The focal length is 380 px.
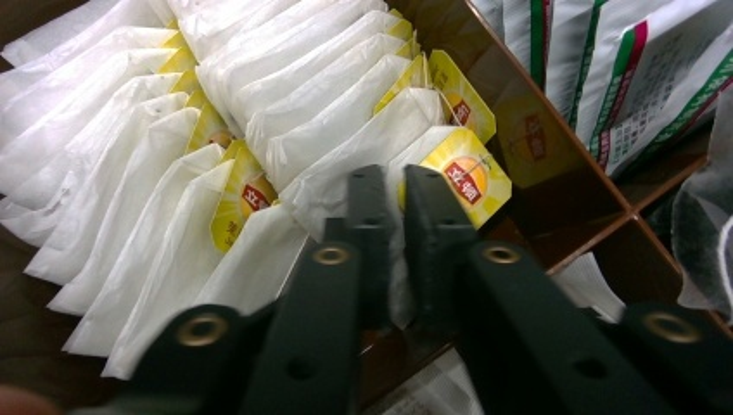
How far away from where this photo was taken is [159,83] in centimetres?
10.2

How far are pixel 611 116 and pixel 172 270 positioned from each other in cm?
12.8

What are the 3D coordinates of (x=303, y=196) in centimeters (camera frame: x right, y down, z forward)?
(-1.7, -0.3, 9.9)

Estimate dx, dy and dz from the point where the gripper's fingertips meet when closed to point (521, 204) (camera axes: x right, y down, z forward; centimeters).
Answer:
(3.7, -0.3, 0.2)

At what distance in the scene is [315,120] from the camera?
9.9cm

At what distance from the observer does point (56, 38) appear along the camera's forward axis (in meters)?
0.098

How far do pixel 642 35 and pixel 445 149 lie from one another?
0.176 ft

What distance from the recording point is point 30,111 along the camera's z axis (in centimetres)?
9.4

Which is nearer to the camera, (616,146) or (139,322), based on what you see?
(139,322)

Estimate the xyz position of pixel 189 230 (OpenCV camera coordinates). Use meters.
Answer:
(-0.045, 0.006, 0.094)

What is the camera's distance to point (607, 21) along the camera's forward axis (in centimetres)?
8.7

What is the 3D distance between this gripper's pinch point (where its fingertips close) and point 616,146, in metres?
0.071

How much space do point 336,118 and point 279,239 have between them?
1.40 inches

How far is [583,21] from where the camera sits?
89 mm

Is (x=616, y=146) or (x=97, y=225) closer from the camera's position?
(x=97, y=225)

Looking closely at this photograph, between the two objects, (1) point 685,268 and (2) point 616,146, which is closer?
(1) point 685,268

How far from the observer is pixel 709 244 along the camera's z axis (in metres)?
0.074

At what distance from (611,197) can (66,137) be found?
0.435ft

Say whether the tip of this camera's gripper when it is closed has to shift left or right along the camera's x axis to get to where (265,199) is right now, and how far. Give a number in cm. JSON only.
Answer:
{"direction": "left", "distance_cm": 3.9}

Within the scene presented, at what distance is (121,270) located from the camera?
0.089 metres

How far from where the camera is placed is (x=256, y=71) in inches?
3.86

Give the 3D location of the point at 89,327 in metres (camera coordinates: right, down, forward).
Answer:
(-0.064, 0.028, 0.085)

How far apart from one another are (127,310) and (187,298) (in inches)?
0.53

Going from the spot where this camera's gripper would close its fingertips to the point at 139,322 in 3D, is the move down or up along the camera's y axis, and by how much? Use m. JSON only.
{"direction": "down", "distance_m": 0.025}

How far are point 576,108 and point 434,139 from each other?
0.039 m
